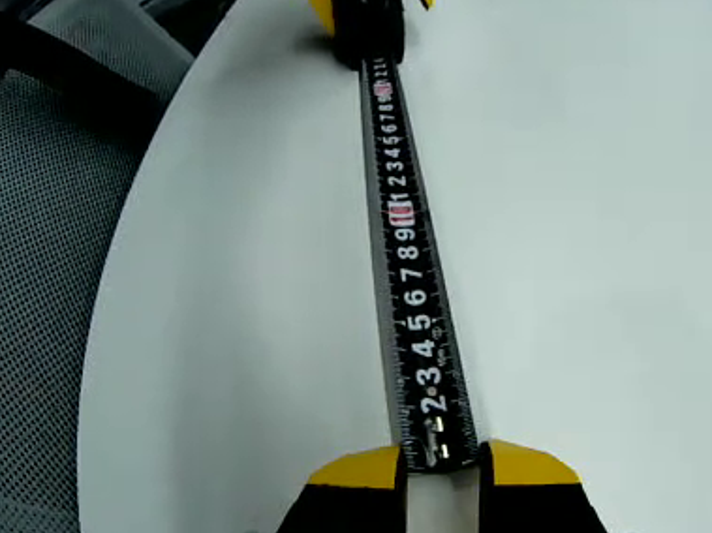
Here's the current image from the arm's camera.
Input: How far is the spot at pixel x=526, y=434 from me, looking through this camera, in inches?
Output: 4.8 in
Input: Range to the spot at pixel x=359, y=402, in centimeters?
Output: 14.2 cm
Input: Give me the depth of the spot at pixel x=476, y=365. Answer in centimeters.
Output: 13.8 cm
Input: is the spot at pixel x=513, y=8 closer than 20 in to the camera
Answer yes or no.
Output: Yes
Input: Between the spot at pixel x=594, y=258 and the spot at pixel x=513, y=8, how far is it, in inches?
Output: 9.8 in
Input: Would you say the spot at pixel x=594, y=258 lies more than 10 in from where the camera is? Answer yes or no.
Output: No
